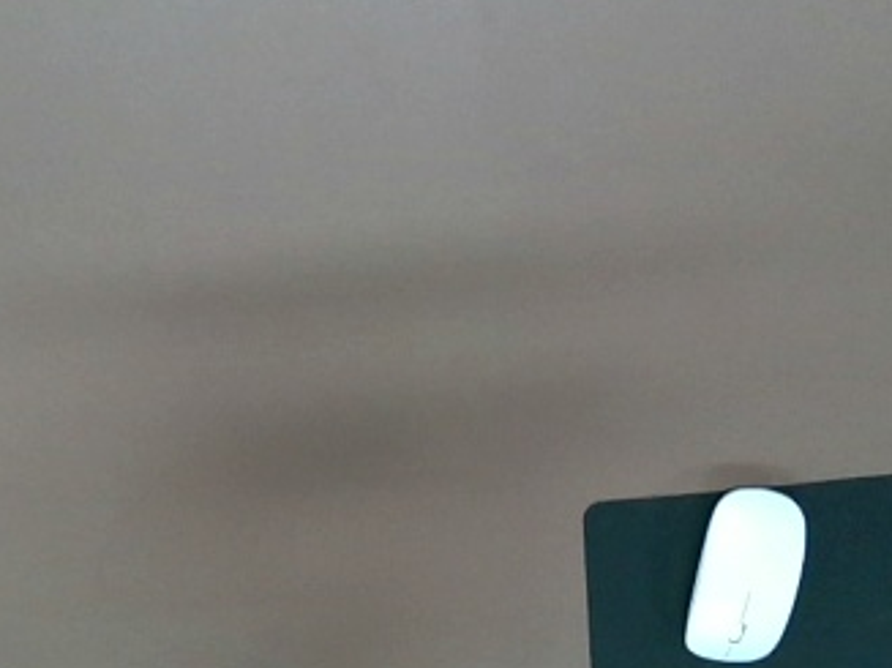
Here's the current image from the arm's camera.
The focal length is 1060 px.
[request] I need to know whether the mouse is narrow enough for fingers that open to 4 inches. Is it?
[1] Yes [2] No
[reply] 1
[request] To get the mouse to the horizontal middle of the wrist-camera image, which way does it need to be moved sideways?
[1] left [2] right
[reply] 1
